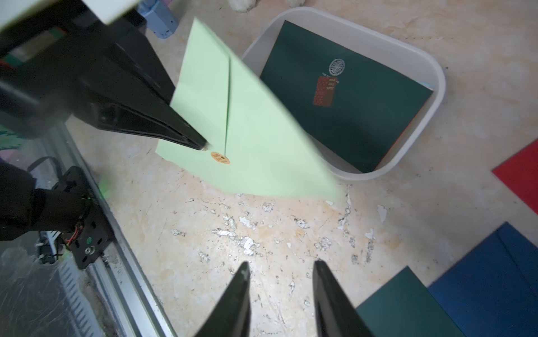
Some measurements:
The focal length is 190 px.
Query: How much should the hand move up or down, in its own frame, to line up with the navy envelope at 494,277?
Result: In the gripper frame, the vertical correction needed to align with the navy envelope at 494,277 is 94 mm down.
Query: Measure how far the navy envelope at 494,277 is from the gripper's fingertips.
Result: The navy envelope at 494,277 is located 249 mm from the end effector's fingertips.
